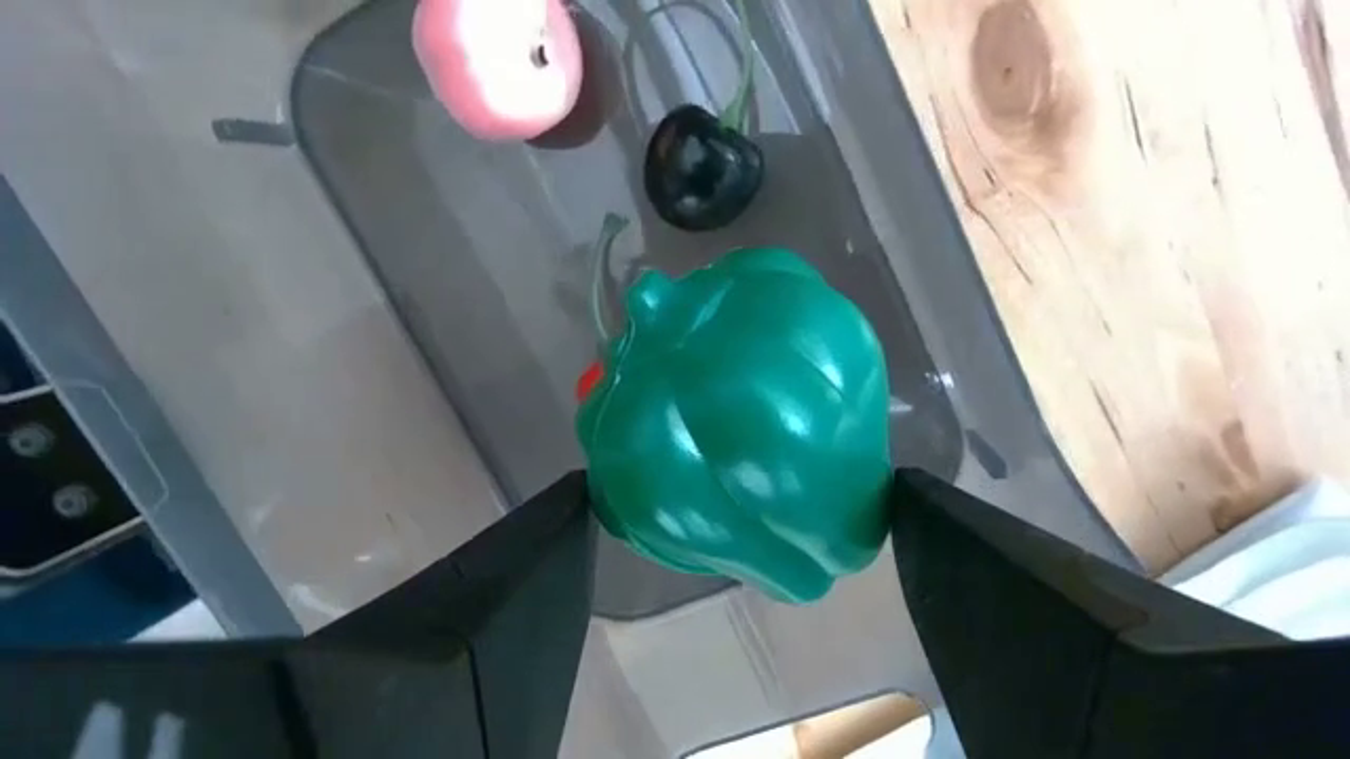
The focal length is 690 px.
Compared to 7.9 centimetres, is the glossy green toy pepper seen at (x=733, y=407) wider? True or false?
Answer:
False
In this picture, how far from the camera is the glossy green toy pepper seen at (x=733, y=407)? Give it in cm. Use a full sentence.
Answer:
The glossy green toy pepper seen at (x=733, y=407) is at a depth of 8.8 centimetres.
